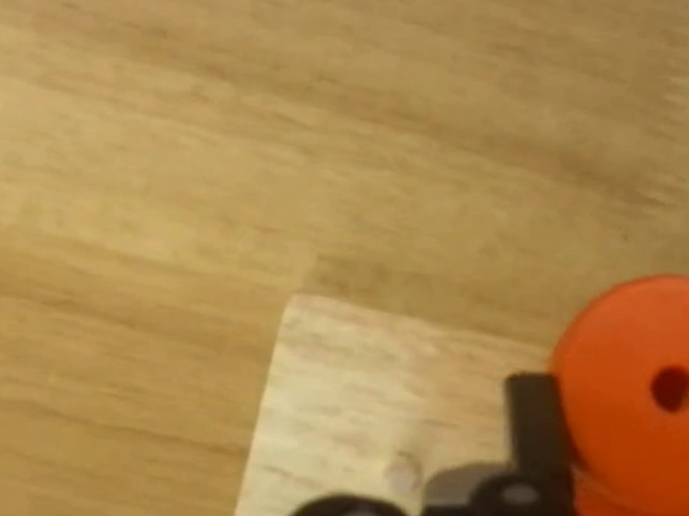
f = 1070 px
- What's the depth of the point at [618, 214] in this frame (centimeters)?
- About 20.1 centimeters from the camera.
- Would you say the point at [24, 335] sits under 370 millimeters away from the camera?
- yep
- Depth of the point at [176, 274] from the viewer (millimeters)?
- I'd estimate 206 millimeters.
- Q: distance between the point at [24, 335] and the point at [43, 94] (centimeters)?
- Roughly 4.5 centimeters in a straight line.
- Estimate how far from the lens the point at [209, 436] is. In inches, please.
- Looks like 8.0 inches.
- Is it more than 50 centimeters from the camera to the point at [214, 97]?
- nope
